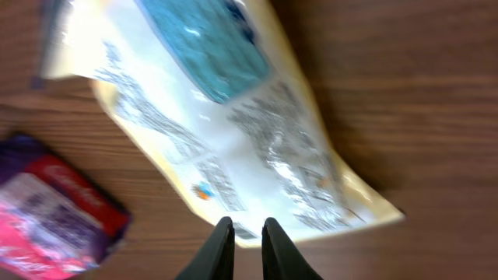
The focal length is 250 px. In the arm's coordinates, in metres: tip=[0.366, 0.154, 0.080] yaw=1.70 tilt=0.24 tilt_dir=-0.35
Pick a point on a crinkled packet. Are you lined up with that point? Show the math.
Crinkled packet: pixel (203, 90)
Spot straight below the gripper: (257, 149)
Gap right in the picture: about -0.027 m
Gap up in the picture: about 0.031 m
Picture right, in the arm's axes = (cos(yaw), sin(yaw)) = (cos(1.70), sin(1.70)) = (-0.129, 0.992)
Picture up, in the arm's axes = (-sin(yaw), cos(yaw)) = (-0.992, -0.129)
Move = gap right * picture right + gap up * picture up = -0.027 * (-0.129, 0.992) + 0.031 * (-0.992, -0.129) = (-0.027, -0.031) m
Target = tip + move = (0.366, 0.154) + (-0.027, -0.031) = (0.339, 0.123) m
Length of the move = sqrt((-0.027)^2 + (-0.031)^2) = 0.041 m
Lined up (within 0.02 m)? 0.041 >= 0.02, so no
